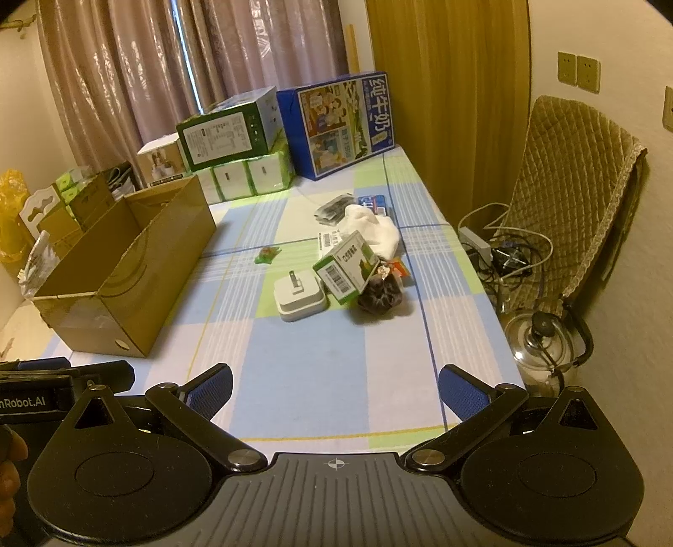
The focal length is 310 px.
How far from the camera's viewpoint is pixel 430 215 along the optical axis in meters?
0.545

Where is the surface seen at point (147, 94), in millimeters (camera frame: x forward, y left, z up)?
(1285, 1060, 1110)

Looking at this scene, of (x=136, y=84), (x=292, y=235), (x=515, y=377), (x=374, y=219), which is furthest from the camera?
(x=136, y=84)

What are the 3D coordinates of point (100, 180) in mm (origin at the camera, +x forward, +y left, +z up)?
(1219, 1218, 572)

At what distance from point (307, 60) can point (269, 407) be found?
165.2 cm

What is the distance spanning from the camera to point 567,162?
588 millimetres

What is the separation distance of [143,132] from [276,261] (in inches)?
64.15

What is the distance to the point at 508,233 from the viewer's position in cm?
92.8

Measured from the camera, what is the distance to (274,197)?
694 millimetres

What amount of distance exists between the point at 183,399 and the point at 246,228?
0.564 m

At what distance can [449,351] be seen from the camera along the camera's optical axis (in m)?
0.336

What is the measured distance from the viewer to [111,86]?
1168mm

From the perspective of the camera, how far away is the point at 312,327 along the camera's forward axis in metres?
0.396

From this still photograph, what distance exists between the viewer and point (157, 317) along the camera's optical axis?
427 millimetres

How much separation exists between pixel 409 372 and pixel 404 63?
0.803 metres

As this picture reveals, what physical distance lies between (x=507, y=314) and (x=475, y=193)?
0.580m

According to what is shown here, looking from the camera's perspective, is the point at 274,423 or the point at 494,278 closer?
the point at 274,423

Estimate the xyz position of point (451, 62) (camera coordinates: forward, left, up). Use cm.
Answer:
(67.2, -32.7, 64.5)

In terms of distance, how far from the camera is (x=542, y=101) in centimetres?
61.1

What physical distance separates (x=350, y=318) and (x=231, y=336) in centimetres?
16.1

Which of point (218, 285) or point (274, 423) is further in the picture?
point (218, 285)

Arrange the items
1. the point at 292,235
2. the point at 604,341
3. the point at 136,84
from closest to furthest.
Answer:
the point at 292,235 → the point at 604,341 → the point at 136,84

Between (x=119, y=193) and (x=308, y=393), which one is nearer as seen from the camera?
(x=308, y=393)
